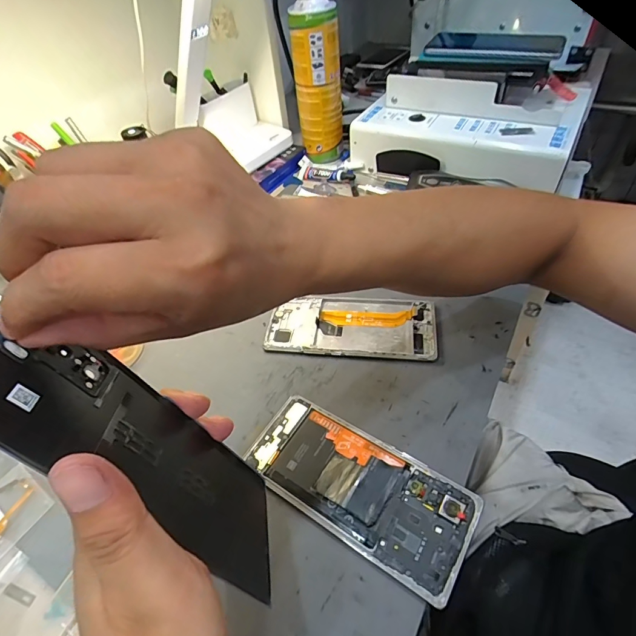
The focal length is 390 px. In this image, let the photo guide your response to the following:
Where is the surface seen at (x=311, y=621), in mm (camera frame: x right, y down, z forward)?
(-4, 178, 227)

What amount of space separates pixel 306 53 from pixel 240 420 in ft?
1.618

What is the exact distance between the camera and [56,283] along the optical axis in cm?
11.4

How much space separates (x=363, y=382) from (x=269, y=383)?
0.272ft

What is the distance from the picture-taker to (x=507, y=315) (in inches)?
14.56

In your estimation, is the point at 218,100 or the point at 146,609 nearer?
the point at 146,609

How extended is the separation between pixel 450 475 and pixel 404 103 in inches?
20.05

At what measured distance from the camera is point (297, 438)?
0.298m

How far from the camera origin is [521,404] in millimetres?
1189

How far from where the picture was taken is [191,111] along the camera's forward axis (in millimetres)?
520

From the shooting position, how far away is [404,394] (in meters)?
0.325

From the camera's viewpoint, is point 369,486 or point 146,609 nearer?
point 146,609

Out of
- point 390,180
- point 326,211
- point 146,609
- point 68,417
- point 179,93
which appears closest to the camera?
point 146,609

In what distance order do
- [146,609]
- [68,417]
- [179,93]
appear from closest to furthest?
[146,609], [68,417], [179,93]

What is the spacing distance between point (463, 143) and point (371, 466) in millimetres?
418

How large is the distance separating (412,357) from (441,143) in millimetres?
311

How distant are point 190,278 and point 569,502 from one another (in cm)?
55.4

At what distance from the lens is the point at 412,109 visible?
0.548m

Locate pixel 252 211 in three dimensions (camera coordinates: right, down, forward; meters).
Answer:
(-0.026, -0.042, 0.150)

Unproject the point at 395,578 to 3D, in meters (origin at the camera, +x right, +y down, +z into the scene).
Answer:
(0.047, 0.159, 0.236)

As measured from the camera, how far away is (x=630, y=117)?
4.108ft

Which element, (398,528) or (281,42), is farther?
(281,42)

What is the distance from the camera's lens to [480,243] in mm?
241
